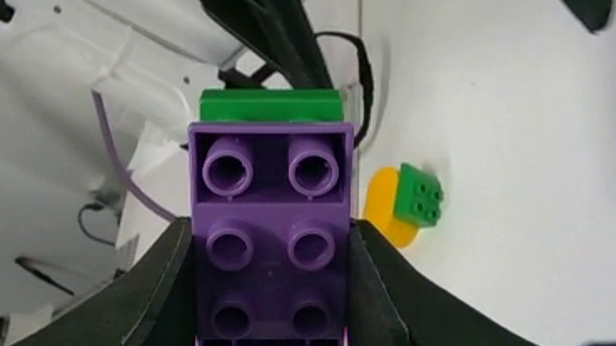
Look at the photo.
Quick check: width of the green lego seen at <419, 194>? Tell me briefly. Probably around 38 mm.
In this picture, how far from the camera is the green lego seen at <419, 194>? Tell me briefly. That's 532 mm.
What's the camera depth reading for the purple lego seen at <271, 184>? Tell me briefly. It's roughly 130 mm from the lens.
